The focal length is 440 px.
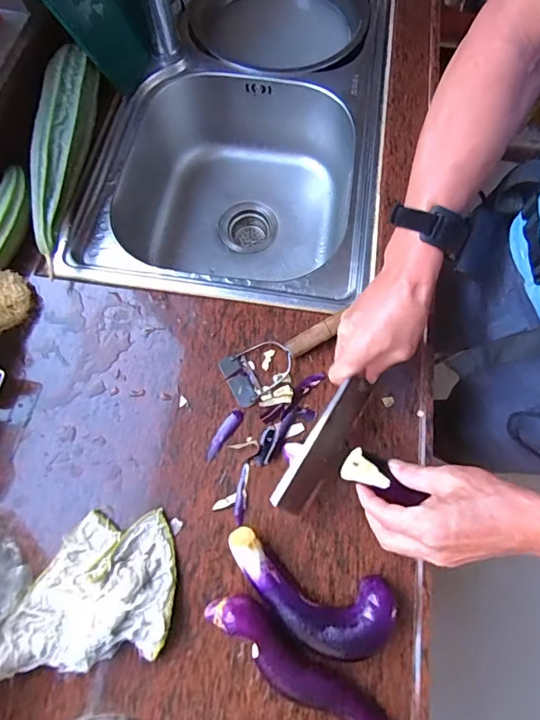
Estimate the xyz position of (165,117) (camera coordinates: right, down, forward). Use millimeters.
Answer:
(-182, -422, 702)

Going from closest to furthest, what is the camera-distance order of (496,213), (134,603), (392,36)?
(496,213) < (134,603) < (392,36)

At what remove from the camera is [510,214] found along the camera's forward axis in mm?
388

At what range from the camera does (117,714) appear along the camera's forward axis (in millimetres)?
477

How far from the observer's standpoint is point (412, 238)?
384mm

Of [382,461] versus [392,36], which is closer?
[382,461]

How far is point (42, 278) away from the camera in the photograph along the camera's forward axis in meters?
0.571

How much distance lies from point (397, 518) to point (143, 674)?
278mm

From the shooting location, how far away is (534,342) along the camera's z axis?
1.196 feet

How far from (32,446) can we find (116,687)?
23.9cm

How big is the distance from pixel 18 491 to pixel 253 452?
249mm

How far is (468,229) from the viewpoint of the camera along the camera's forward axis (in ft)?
1.286

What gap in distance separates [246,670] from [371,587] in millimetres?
139

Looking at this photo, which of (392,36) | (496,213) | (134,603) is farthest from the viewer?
(392,36)

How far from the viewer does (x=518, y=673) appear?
1971 mm

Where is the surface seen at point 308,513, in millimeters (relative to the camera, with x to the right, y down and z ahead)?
(42, 149, 498)

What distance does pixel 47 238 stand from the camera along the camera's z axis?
53.1cm

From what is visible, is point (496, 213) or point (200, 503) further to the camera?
point (200, 503)

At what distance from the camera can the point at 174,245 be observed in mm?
779

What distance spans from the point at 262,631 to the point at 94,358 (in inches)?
12.80

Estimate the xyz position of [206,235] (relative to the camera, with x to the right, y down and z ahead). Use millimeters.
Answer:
(-117, -237, 794)

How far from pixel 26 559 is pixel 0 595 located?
36mm

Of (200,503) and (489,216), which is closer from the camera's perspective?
(489,216)
